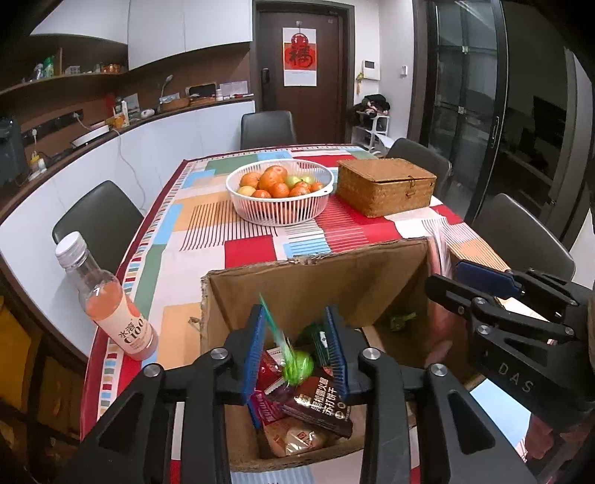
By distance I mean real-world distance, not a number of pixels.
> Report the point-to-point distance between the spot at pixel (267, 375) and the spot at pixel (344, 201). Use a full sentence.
The spot at pixel (267, 375) and the spot at pixel (344, 201) sit about 47.9 cm from each other.
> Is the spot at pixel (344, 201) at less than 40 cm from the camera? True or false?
False
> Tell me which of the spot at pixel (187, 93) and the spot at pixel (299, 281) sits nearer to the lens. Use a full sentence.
Of the spot at pixel (187, 93) and the spot at pixel (299, 281), nearest the camera position is the spot at pixel (299, 281).
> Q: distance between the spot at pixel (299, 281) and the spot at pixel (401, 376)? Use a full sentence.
The segment joining the spot at pixel (299, 281) and the spot at pixel (401, 376) has a length of 14.0 cm.
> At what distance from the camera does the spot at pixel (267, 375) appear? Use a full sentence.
The depth at the spot at pixel (267, 375) is 19.7 cm.
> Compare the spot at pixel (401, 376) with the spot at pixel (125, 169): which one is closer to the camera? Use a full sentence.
Of the two, the spot at pixel (401, 376) and the spot at pixel (125, 169), the one nearest the camera is the spot at pixel (401, 376).
